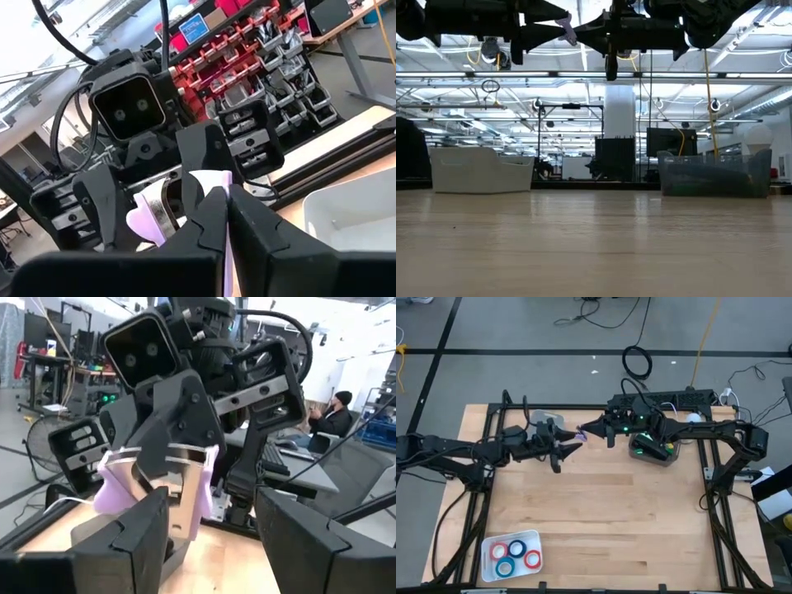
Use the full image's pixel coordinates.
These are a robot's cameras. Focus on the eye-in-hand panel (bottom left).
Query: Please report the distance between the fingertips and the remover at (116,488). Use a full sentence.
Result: The distance separating the remover at (116,488) from the fingertips is 3.8 cm.
